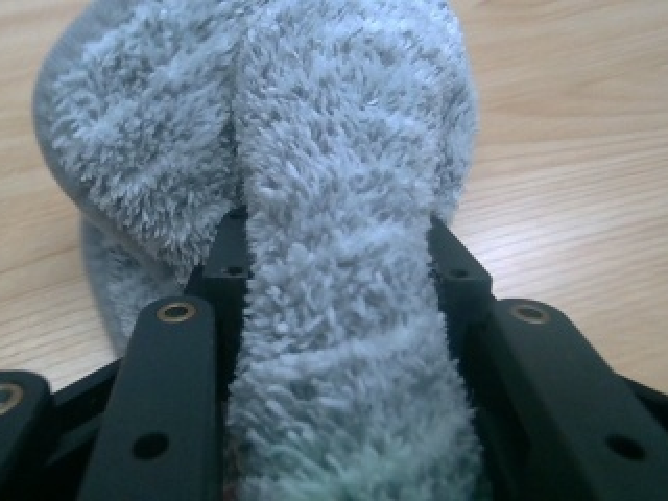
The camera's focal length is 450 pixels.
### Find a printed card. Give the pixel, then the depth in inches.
no printed card in view

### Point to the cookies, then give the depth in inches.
not found

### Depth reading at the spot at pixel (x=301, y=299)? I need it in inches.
about 2.8 inches

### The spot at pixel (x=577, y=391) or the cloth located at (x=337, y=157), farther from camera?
the cloth located at (x=337, y=157)

